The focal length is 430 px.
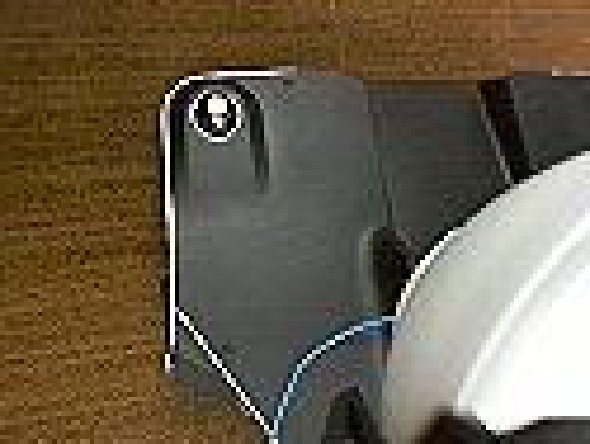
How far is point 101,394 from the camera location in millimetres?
611

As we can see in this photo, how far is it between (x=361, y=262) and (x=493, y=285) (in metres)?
0.32

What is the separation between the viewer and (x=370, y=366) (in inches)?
16.12

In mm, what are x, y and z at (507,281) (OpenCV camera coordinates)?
(60, 17, 119)

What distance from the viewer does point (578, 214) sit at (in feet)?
0.38

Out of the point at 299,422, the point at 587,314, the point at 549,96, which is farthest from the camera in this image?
the point at 549,96

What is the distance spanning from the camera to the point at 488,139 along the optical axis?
22.09 inches

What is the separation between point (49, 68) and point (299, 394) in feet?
2.04

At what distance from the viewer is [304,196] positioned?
453 mm

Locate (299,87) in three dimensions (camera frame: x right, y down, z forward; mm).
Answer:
(6, -154, 488)

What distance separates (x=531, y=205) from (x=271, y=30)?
570 millimetres

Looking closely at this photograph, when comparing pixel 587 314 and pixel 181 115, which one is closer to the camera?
pixel 587 314

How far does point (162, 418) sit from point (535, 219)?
0.65m

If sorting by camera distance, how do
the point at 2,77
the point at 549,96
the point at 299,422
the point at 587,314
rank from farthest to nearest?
the point at 2,77 > the point at 549,96 > the point at 299,422 > the point at 587,314

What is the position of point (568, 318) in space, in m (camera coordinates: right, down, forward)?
(0.076, 0.027, 0.116)

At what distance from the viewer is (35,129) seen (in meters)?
0.65

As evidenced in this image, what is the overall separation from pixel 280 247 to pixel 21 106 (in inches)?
19.68

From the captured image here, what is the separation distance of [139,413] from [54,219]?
0.30 m

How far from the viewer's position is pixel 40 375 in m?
0.61

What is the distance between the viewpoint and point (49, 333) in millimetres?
610

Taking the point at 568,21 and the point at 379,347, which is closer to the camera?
the point at 379,347

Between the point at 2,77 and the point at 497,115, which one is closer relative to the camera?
the point at 497,115

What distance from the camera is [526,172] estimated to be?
1.719 ft
